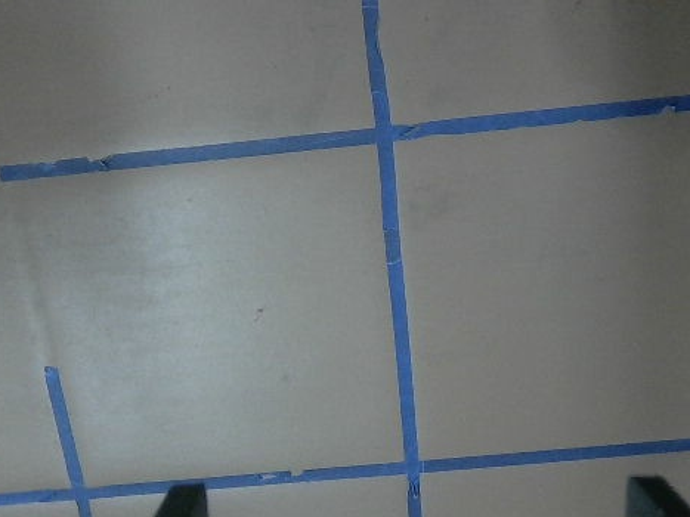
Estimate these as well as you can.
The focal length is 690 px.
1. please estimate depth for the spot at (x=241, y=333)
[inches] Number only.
18.5
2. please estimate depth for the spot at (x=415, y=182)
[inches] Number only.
17.2
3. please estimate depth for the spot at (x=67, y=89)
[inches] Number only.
16.9
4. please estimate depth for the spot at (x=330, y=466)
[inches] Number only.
19.6
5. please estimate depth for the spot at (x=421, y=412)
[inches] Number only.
19.0
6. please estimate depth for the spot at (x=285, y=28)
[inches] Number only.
16.3
